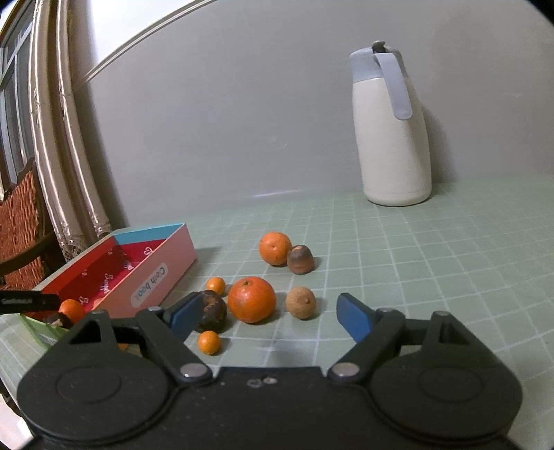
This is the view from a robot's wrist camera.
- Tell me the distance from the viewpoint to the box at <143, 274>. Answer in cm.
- 26.0 centimetres or so.
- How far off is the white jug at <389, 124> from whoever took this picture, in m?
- 0.335 metres or so.
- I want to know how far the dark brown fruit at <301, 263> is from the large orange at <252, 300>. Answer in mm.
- Somewhere around 86 millimetres.
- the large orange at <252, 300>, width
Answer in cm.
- Maybe 4.2 centimetres.
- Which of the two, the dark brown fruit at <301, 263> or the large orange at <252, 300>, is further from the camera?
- The dark brown fruit is farther.
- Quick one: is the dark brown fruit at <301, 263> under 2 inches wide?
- yes
